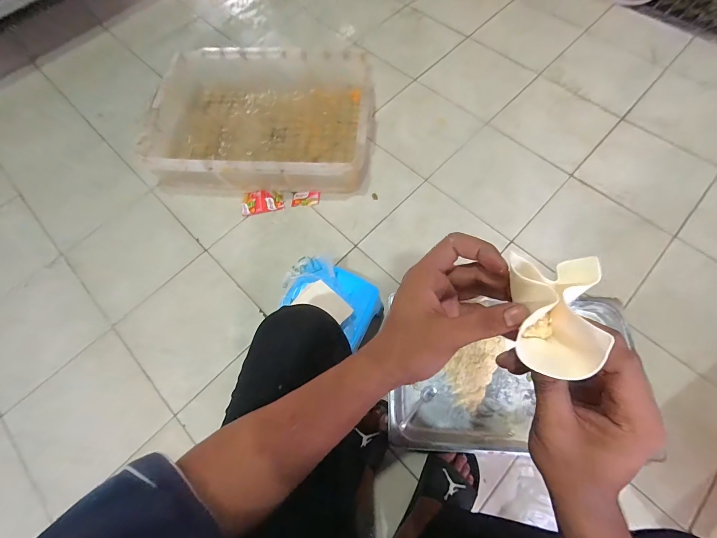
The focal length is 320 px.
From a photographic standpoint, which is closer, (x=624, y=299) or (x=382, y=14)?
(x=624, y=299)

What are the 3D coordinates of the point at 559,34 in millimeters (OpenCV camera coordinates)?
(758, -883, 1190)

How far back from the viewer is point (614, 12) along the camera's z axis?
121.7 cm

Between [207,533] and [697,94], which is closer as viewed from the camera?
[207,533]

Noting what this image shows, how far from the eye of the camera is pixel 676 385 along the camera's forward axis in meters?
0.700

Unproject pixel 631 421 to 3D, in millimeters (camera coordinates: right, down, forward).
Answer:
(166, 93, 192)

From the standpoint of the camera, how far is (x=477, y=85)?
1.094 meters

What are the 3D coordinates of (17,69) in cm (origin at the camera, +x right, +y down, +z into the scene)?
(-134.6, -78.7, 124.3)

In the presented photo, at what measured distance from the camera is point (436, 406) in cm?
71.3

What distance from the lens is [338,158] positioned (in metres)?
1.016

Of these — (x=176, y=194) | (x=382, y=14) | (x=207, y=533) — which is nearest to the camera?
(x=207, y=533)

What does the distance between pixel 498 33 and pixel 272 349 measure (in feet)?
4.734

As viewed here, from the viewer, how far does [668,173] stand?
925 millimetres

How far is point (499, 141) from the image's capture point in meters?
0.987

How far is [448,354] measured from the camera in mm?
237

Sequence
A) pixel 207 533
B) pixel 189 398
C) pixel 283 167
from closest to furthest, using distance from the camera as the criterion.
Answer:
pixel 207 533 < pixel 189 398 < pixel 283 167

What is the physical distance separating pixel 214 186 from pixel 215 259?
226mm

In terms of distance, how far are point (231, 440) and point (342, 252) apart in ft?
2.027

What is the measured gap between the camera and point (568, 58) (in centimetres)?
114.7

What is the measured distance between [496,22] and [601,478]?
61.24 inches

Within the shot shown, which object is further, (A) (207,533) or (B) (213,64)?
(B) (213,64)

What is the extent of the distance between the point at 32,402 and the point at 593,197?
5.209 feet

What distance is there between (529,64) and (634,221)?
677 millimetres
